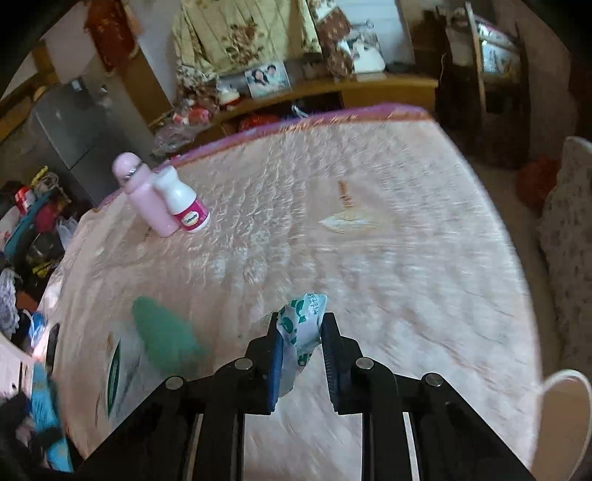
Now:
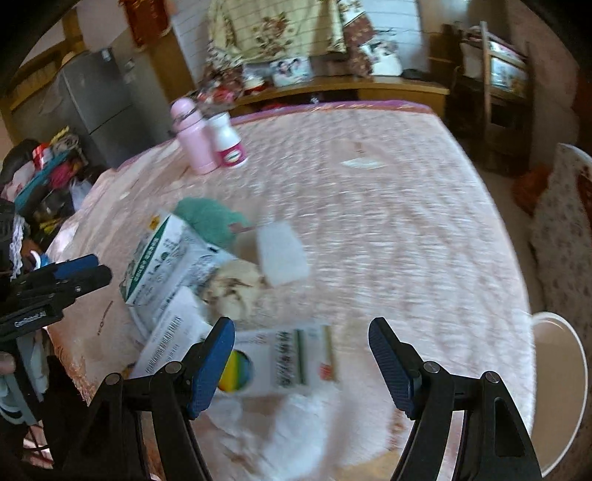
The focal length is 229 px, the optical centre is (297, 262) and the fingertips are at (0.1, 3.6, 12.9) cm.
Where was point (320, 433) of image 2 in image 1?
out of view
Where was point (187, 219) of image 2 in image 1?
[141, 335]
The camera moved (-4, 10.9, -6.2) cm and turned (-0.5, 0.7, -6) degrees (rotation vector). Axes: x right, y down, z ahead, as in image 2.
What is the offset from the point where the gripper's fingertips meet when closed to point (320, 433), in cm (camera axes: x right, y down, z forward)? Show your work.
In image 1: out of view, so can't triangulate
Depth ≈ 11.7 cm
Right of the camera ≈ 1.5 cm
Down from the camera ≈ 11.0 cm
Offset = (right, down, depth) - fingertips = (1.5, 11.0, 11.7) - (0.1, 3.6, 12.9) = (1.4, 7.4, -1.2) cm
Would closing now pinch that exact spot? no
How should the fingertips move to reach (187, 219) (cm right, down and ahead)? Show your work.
In image 1: (141, 335)
Lens distortion: too large to triangulate
Depth ≈ 24.3 cm
Right of the camera ≈ -12.9 cm
Down from the camera ≈ -5.1 cm
Offset = (right, down, depth) - fingertips = (-12.9, -5.1, 24.3) - (0.1, 3.6, 12.9) = (-13.0, -8.7, 11.4) cm
Would closing now pinch that exact spot? no
